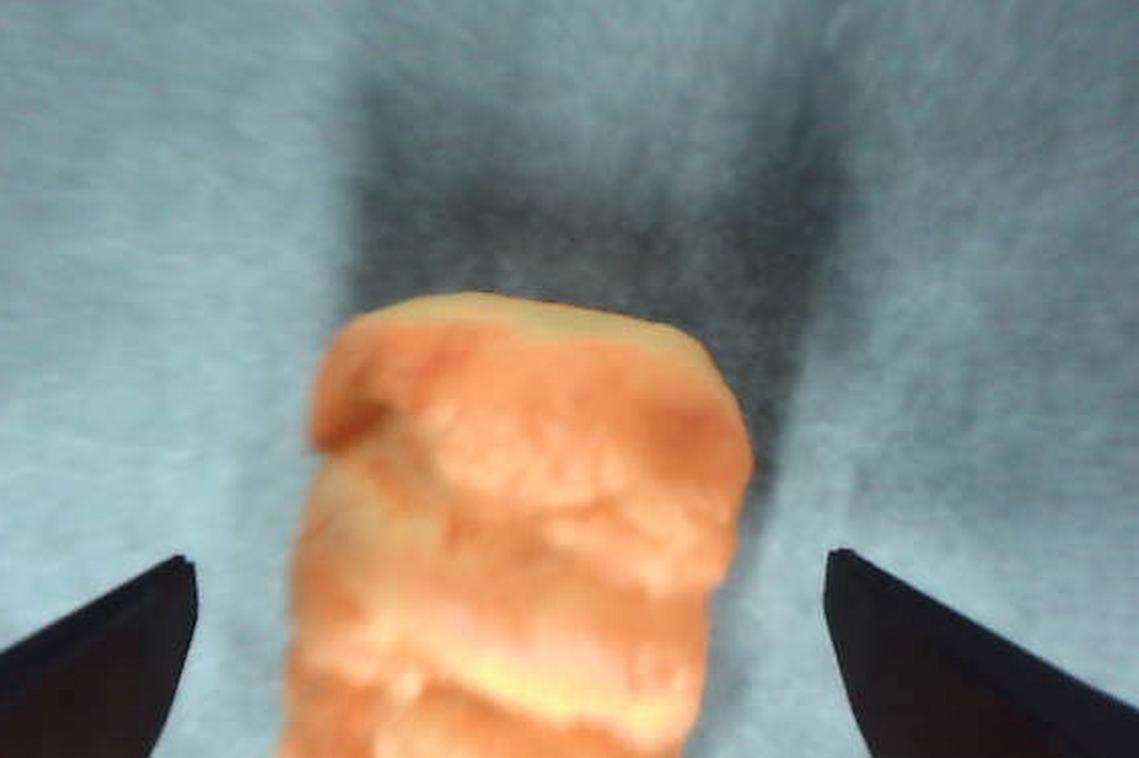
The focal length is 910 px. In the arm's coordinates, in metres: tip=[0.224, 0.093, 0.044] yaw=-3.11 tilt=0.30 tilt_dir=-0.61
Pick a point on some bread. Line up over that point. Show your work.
Bread: at (515, 571)
Going straight down, the gripper lands at: (517, 582)
Error right in the picture: about 0.003 m
Error up in the picture: about 0.010 m
Picture right, in the arm's axes = (cos(yaw), sin(yaw)) = (cos(-3.11), sin(-3.11)) = (-1.000, -0.032)
Picture up, in the arm's axes = (-sin(yaw), cos(yaw)) = (0.032, -1.000)
Move = error right * picture right + error up * picture up = 0.003 * (-1.000, -0.032) + 0.010 * (0.032, -1.000) = (-0.003, -0.010) m
Goal = tip + move = (0.224, 0.093) + (-0.003, -0.010) = (0.221, 0.083) m
Length of the move = sqrt((-0.003)^2 + (-0.010)^2) = 0.010 m
Lined up before the move (within 0.02 m)? 0.010 < 0.02, so yes
